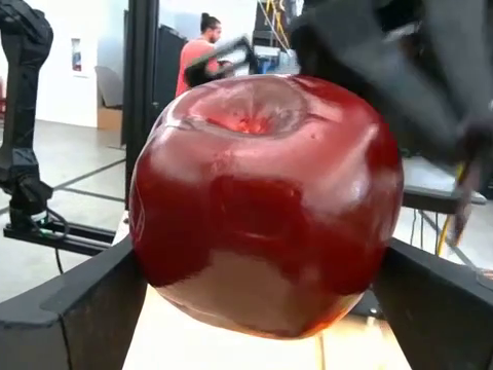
<question>Would a 3.9 cm slot accommodate the red apple widthwise?</question>
<answer>No</answer>
<question>camera to the red apple distance pls
[centimeters]</question>
<answer>Roughly 7.0 cm</answer>
